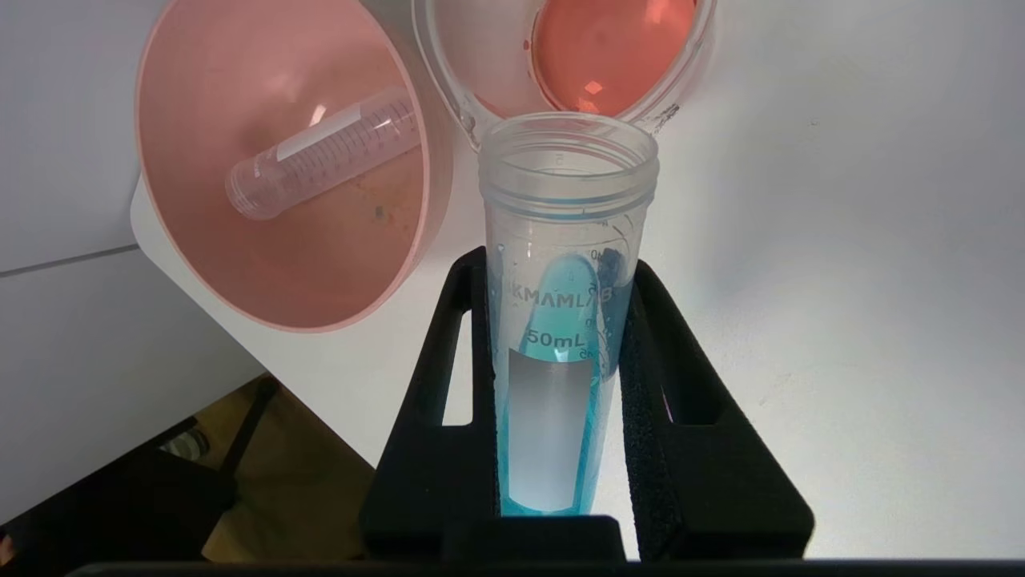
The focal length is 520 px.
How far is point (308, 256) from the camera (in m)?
0.28
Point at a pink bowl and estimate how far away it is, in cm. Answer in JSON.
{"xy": [251, 61], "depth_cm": 24.5}
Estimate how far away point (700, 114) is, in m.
0.23
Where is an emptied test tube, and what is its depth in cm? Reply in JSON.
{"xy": [368, 133], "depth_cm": 23.3}
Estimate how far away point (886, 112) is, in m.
0.20
